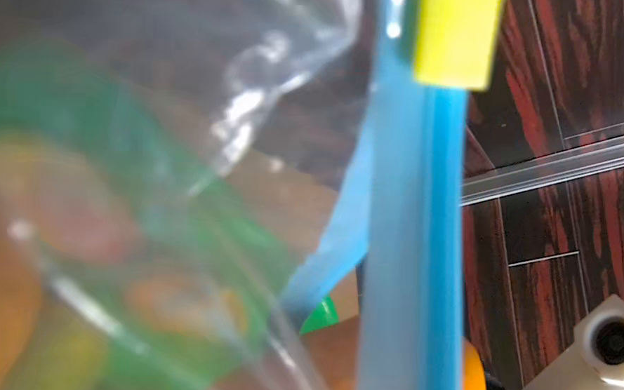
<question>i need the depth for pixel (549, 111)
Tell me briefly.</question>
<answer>573 mm from the camera.</answer>
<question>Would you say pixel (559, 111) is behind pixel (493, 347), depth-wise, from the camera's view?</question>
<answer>No</answer>
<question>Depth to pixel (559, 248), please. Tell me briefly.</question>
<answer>Depth: 666 mm.</answer>
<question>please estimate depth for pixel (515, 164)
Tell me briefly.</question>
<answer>718 mm from the camera.</answer>
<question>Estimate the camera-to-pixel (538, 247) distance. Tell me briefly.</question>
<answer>Pixel (538, 247) sits about 685 mm away.</answer>
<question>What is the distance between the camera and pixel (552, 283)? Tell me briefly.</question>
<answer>657 mm or so.</answer>
